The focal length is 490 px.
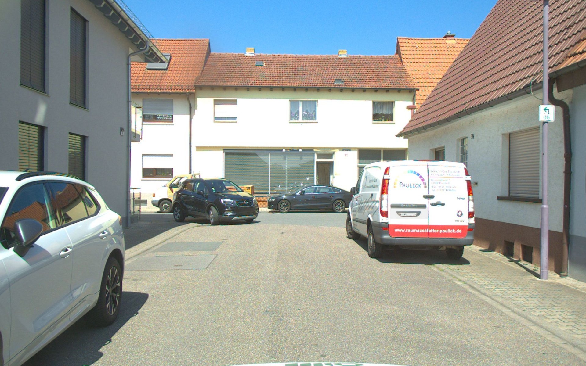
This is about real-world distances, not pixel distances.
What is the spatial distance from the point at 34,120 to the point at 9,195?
7.15 metres

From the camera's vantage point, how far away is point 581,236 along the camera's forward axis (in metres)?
7.93

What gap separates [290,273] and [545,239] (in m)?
4.72

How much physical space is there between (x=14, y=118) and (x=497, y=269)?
30.1ft

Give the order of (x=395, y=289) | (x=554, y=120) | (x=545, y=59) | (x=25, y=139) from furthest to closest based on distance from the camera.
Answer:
(x=25, y=139)
(x=545, y=59)
(x=554, y=120)
(x=395, y=289)

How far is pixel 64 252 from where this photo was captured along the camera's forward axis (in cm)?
401

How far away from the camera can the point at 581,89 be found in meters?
7.99

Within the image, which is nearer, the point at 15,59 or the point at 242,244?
the point at 15,59

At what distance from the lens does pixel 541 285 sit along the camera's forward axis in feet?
24.4

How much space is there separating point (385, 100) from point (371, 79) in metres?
1.66

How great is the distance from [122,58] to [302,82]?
1403cm

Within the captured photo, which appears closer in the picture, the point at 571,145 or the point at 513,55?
the point at 571,145

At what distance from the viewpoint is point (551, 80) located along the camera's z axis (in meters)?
8.15

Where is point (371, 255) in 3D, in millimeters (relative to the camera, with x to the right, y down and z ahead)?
(1514, 1474, 10084)

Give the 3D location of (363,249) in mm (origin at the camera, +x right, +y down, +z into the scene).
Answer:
(1448, 1477, 10940)

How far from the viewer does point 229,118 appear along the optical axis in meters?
28.4

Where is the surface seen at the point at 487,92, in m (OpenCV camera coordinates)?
(4.34, -1.91, 11.26)

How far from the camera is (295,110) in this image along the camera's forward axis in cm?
2848

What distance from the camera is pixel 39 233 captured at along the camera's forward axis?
3.49m

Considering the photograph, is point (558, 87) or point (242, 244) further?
point (242, 244)

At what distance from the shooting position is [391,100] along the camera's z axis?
1104 inches

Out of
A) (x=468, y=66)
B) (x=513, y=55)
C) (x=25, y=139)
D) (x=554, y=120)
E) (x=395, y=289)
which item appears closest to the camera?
(x=395, y=289)

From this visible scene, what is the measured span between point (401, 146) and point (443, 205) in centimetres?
1932
